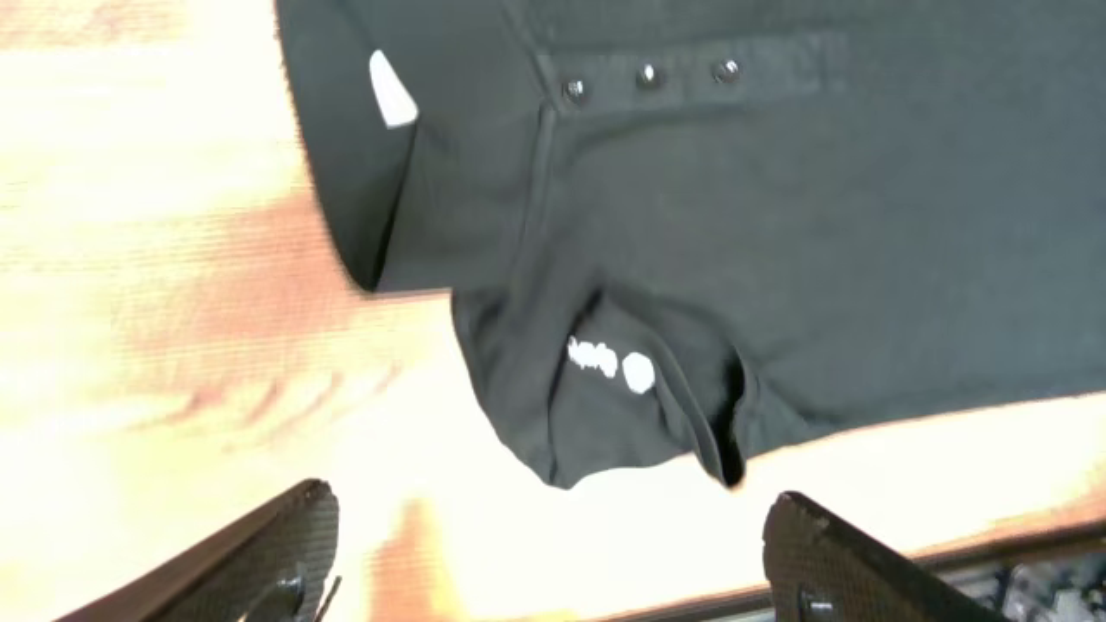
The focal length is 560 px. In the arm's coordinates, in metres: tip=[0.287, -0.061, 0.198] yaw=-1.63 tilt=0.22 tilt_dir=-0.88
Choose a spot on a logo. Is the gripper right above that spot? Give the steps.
Logo: pixel (638, 374)
Going straight down, the gripper lands at: (488, 258)
Gap right in the picture ≈ 0.084 m
Gap up in the picture ≈ -0.070 m
Picture right, in the arm's axes = (cos(yaw), sin(yaw)) = (cos(-1.63), sin(-1.63)) = (-0.059, -0.998)
Picture up, in the arm's axes = (-sin(yaw), cos(yaw)) = (0.998, -0.059)
Move = gap right * picture right + gap up * picture up = 0.084 * (-0.059, -0.998) + (-0.070) * (0.998, -0.059) = (-0.075, -0.080) m
Goal = tip + move = (0.287, -0.061) + (-0.075, -0.080) = (0.212, -0.141) m
Length of the move = sqrt((-0.075)^2 + (-0.080)^2) = 0.110 m
Lined up (within 0.02 m)? 0.110 >= 0.02, so no
